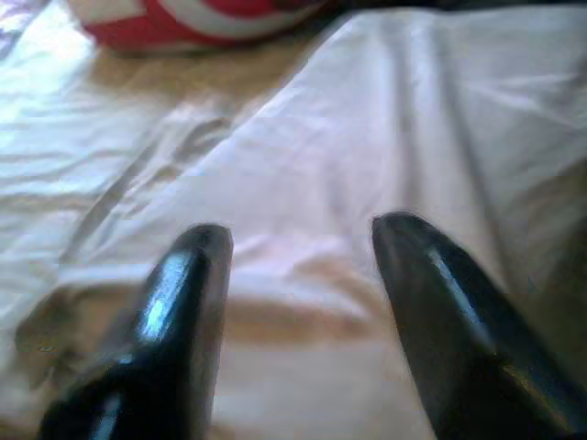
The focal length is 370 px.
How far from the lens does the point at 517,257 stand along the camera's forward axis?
0.240 meters

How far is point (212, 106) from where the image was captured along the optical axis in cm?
66.3

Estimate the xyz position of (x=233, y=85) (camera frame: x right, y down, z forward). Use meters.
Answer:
(-0.106, -0.248, 0.692)

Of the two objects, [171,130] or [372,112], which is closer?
[372,112]

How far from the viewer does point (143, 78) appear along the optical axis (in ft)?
2.559

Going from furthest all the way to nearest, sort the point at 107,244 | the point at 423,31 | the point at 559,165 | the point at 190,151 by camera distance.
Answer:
the point at 190,151 > the point at 423,31 > the point at 107,244 > the point at 559,165

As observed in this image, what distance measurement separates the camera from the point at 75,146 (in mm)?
663

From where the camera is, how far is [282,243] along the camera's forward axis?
0.941 feet

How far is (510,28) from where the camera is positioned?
41.3cm

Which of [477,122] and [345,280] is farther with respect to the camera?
[477,122]

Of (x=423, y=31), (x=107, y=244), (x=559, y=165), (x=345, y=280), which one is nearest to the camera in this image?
(x=345, y=280)

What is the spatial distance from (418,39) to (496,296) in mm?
456

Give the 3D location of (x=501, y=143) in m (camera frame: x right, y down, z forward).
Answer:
(0.175, -0.062, 0.303)

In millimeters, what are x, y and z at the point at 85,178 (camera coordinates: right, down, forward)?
(-329, -64, 594)

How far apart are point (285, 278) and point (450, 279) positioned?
194 millimetres

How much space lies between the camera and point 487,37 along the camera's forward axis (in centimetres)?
41.3

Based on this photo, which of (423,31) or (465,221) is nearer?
(465,221)

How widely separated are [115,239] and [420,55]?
1.236 feet

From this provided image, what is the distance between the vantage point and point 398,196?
28.3 centimetres

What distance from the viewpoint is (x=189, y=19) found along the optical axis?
0.693 metres

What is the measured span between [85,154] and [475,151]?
613mm

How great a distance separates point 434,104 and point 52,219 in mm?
536

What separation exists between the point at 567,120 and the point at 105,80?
32.99 inches
